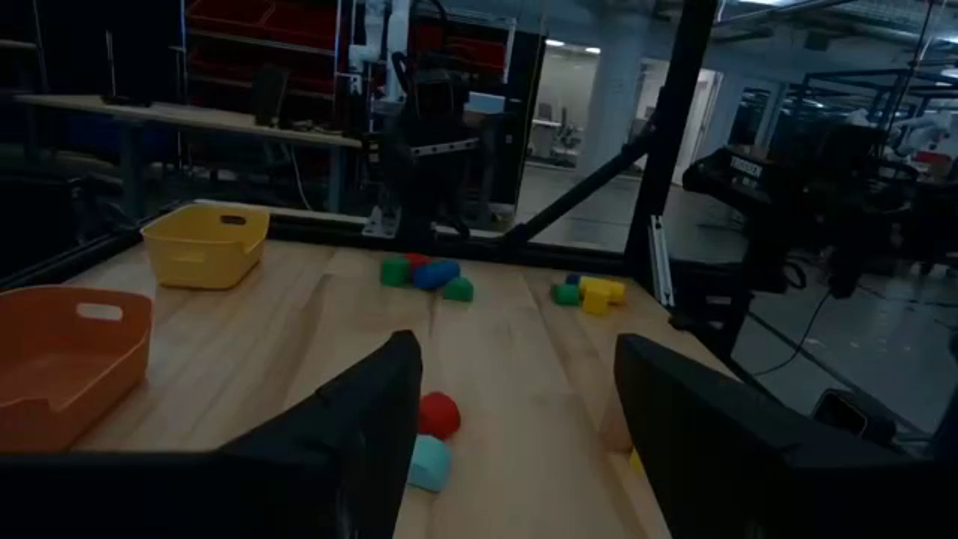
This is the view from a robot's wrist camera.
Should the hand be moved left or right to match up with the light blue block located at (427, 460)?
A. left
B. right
A
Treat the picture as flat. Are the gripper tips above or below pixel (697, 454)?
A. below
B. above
B
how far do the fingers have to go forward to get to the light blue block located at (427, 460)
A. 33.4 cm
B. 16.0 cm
B
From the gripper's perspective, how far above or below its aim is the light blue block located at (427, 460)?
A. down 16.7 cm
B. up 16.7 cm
A
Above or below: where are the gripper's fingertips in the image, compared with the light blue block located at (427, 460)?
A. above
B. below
A
